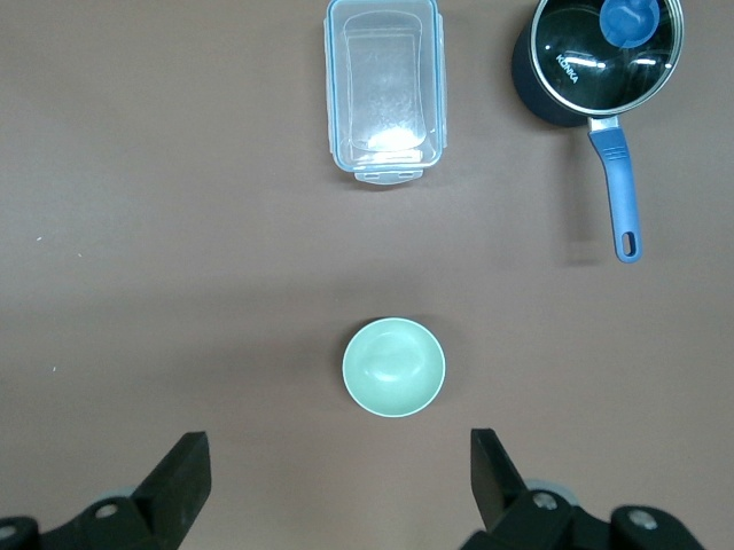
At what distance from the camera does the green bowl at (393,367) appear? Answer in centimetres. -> 63.5 centimetres
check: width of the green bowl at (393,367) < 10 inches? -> yep
